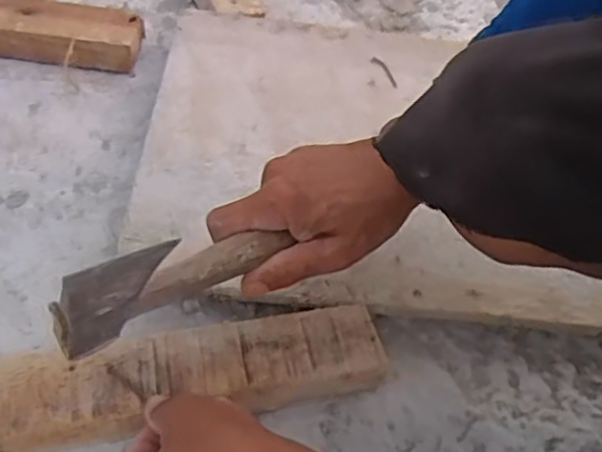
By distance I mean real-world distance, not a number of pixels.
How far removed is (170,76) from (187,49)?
45 mm

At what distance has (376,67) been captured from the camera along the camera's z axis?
67.0 centimetres

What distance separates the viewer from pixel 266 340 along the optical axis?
1.546ft

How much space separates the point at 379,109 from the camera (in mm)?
633

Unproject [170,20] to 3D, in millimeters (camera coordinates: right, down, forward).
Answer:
(-155, -243, 764)

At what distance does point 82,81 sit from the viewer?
67.5 centimetres

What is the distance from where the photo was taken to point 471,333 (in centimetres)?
52.7

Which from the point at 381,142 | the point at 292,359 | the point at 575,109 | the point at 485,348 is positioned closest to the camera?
the point at 575,109

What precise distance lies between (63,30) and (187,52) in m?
0.139

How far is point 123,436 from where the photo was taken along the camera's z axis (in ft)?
1.487

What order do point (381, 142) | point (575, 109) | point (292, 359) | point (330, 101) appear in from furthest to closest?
1. point (330, 101)
2. point (292, 359)
3. point (381, 142)
4. point (575, 109)

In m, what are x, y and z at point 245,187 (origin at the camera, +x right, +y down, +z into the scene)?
(-0.047, -0.034, 0.556)

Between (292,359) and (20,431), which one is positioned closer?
(20,431)

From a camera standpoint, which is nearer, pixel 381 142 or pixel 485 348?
pixel 381 142

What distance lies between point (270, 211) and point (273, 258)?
0.030 m

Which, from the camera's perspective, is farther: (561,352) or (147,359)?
(561,352)

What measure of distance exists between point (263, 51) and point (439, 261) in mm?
284

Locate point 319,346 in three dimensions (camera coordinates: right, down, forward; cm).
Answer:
(1.3, 8.2, 47.0)

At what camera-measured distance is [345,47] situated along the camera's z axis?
0.687 m

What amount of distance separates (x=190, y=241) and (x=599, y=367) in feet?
1.082

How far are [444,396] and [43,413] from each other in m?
0.272

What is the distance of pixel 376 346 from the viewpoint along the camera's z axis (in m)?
0.474

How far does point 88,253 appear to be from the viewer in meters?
0.556
